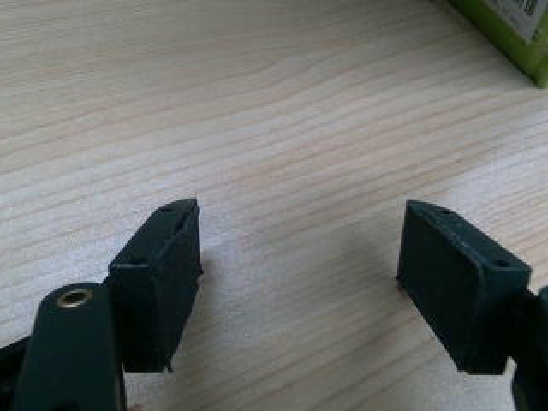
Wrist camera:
<question>Report the depth value at pixel (4, 213). Answer in metres. Number only.</question>
<answer>0.112</answer>
<question>Is pixel (470, 300) or pixel (295, 257) the nearer one?</question>
<answer>pixel (470, 300)</answer>
<question>Looking at this photo, what's the depth of pixel (83, 153), in metres? Number only.</question>
<answer>0.125</answer>
<question>For this image, is the camera closer to pixel (202, 96) or not, when compared with pixel (206, 309)?</question>
<answer>No.</answer>
<question>Roughly how far is pixel (4, 213) from pixel (310, 391) in the actual scene, in metres? Number only.</question>
<answer>0.104</answer>
<question>How far away does pixel (310, 391) sit from the point where this was shot, in metres? Number only.</question>
<answer>0.092</answer>
<question>Tell me the distance between pixel (206, 309) and pixel (295, 257). Answer in metres. Number only.</question>
<answer>0.029</answer>
